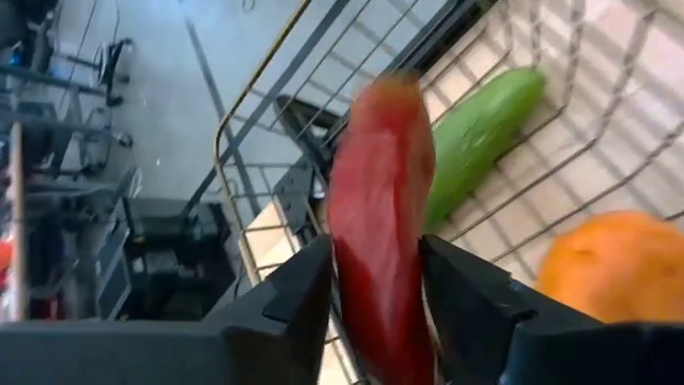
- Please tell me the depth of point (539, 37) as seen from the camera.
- roughly 0.23m
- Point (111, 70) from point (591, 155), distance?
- roughly 4.12m
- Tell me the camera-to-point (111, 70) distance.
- roughly 3.33m
